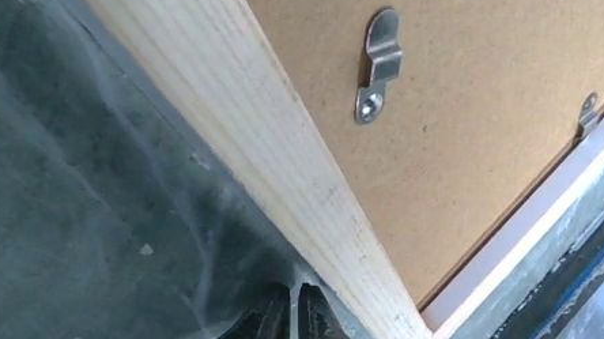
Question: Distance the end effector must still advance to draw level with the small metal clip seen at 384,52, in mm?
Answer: 10 mm

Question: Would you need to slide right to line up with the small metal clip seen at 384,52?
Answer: Yes

